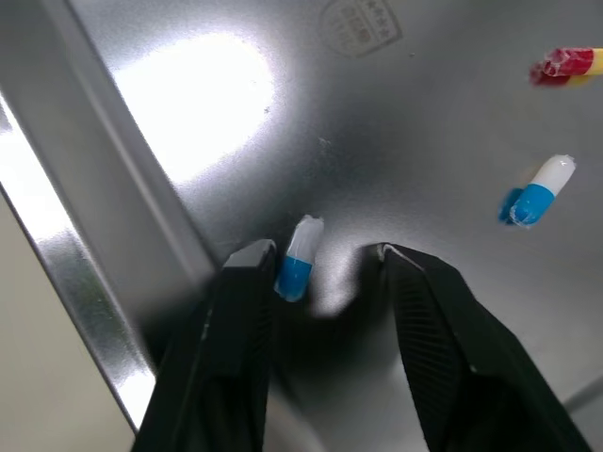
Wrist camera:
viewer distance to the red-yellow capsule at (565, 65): 108 mm.
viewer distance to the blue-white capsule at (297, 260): 100 mm.
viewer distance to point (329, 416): 104 mm.
